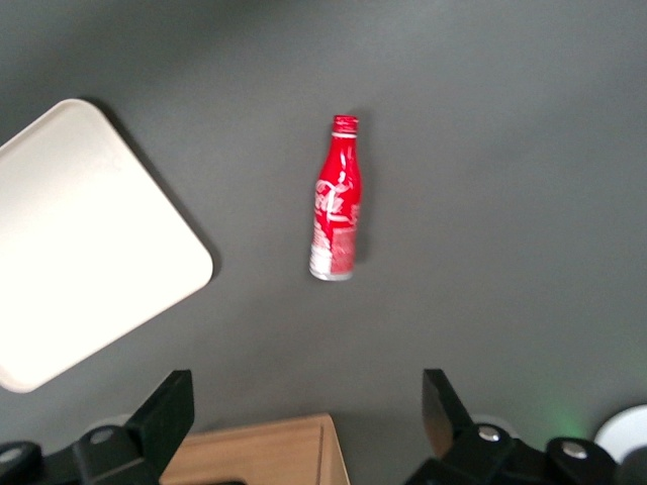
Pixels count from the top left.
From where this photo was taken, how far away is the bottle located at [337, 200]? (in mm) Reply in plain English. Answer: Roughly 429 millimeters.
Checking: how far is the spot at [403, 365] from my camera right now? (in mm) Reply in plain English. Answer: It's about 556 millimeters away.
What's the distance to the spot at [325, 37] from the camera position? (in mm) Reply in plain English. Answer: Maybe 424 millimeters.
